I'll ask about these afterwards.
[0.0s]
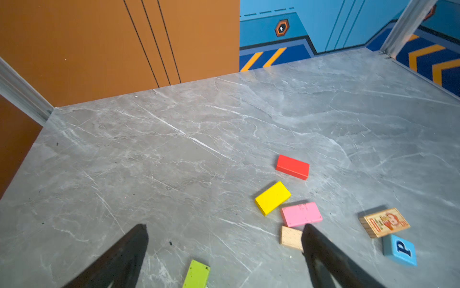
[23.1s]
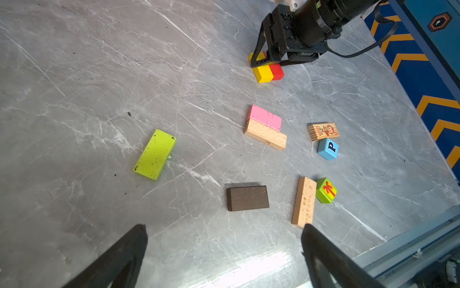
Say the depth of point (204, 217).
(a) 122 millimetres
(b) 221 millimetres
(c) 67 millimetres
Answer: (b) 221 millimetres
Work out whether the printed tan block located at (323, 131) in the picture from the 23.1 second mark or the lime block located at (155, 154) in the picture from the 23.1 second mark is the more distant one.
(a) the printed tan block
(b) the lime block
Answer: (a) the printed tan block
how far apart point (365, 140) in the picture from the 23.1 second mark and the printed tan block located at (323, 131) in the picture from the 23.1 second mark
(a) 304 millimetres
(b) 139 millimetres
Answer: (b) 139 millimetres
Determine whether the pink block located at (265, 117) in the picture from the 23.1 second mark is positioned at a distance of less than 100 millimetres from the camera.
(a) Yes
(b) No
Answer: (b) No
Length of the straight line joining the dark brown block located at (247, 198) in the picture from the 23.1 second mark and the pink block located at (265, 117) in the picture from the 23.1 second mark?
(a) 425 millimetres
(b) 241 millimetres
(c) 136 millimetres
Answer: (c) 136 millimetres
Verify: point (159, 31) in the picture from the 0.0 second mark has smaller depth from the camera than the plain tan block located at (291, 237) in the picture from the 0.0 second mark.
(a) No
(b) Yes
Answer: (a) No
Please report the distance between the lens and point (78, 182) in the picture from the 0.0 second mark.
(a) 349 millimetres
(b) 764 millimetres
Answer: (a) 349 millimetres
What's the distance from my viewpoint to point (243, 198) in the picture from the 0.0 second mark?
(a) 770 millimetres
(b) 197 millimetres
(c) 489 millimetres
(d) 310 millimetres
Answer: (d) 310 millimetres
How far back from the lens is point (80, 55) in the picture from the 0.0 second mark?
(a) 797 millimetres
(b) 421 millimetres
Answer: (b) 421 millimetres
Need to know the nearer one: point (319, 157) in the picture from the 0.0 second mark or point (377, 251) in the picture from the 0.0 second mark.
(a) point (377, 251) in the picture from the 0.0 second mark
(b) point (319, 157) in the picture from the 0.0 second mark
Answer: (a) point (377, 251) in the picture from the 0.0 second mark
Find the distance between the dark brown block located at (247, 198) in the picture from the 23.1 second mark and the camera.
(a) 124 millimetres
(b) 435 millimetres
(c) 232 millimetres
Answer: (c) 232 millimetres
